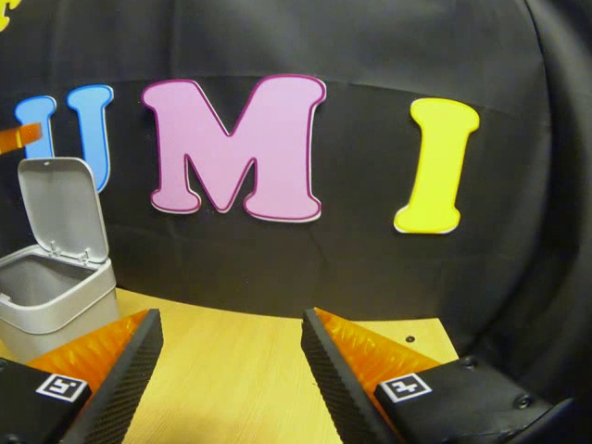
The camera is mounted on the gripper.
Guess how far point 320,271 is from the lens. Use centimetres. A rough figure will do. ~64 cm
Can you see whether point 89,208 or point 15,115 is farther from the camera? point 15,115
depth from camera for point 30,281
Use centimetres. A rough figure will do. ~38 cm
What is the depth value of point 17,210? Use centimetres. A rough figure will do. ~57 cm
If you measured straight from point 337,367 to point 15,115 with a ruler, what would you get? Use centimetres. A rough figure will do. ~88 cm
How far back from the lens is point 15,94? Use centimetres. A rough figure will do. ~43 cm
